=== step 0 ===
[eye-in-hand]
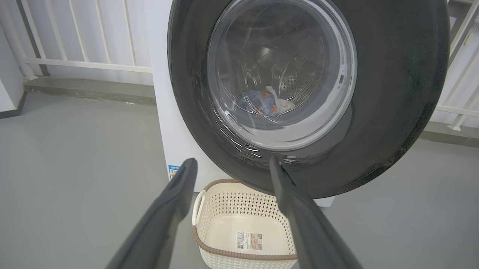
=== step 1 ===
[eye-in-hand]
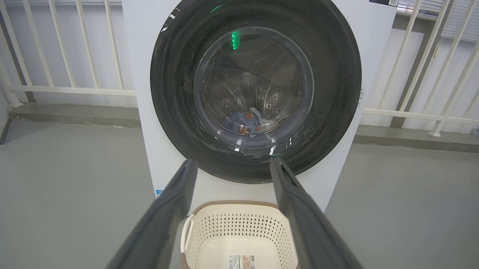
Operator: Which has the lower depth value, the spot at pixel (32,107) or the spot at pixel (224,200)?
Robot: spot at pixel (224,200)
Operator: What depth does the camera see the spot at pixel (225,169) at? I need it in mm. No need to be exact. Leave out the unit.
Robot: 494
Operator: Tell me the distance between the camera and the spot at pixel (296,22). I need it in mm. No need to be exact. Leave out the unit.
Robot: 356
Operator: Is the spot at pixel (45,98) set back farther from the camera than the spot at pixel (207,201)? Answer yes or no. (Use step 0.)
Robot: yes
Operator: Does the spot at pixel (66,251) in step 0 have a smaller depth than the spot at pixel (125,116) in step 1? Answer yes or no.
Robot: yes
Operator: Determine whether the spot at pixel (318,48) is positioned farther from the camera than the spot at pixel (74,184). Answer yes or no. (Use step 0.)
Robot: no
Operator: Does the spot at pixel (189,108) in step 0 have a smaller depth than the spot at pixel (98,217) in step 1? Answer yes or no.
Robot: yes
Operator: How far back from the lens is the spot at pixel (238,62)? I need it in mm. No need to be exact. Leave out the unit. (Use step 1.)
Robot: 462
